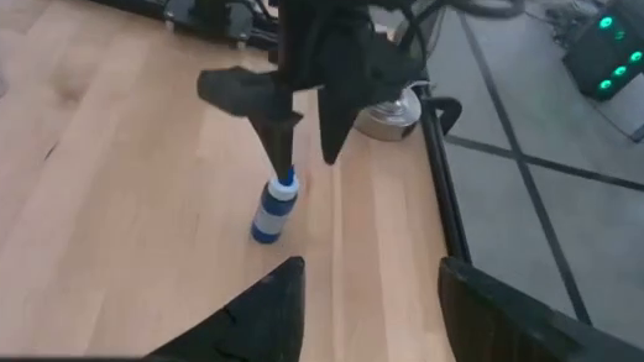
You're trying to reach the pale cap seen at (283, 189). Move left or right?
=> left
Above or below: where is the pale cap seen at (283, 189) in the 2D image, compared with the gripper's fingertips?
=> The pale cap seen at (283, 189) appears above the gripper's fingertips in the 2D image.
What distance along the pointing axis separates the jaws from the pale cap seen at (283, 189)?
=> It's 26.9 centimetres.
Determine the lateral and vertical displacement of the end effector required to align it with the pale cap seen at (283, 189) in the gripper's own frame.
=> Shift 5.2 centimetres to the left and 5.9 centimetres down.
